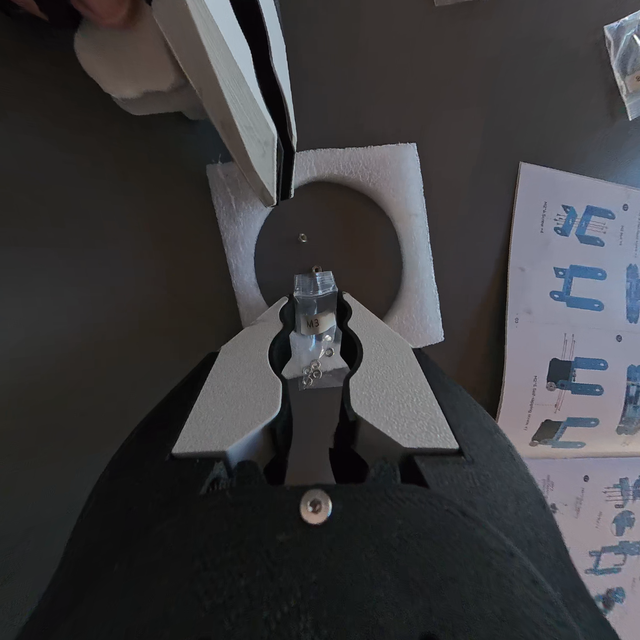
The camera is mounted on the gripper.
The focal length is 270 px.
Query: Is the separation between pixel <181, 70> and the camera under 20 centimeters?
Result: yes
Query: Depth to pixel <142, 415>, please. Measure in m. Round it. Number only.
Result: 0.15
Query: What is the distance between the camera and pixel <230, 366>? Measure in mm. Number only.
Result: 88
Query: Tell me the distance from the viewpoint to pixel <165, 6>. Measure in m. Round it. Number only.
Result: 0.07
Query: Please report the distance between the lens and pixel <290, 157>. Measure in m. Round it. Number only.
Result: 0.12
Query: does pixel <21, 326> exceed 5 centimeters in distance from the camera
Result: yes
